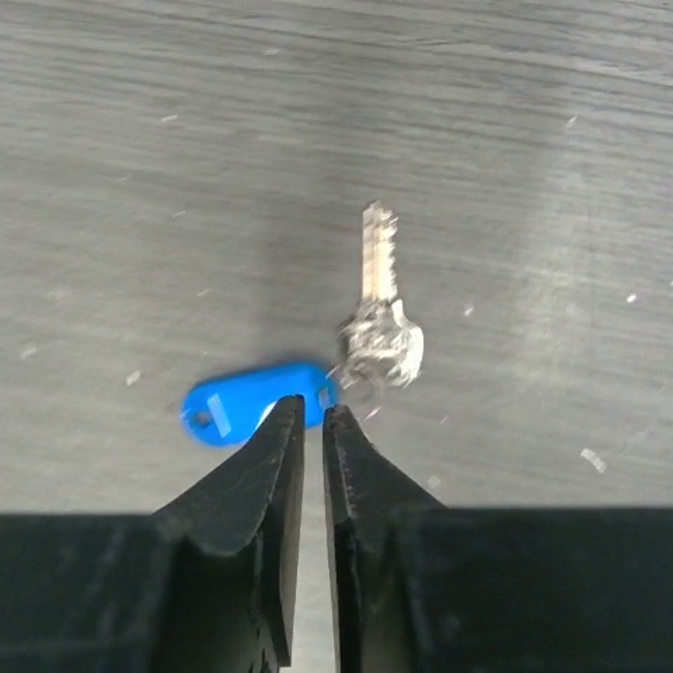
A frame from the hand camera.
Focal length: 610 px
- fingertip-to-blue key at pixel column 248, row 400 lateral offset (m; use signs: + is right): -0.019
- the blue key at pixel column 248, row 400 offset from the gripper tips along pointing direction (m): 0.022
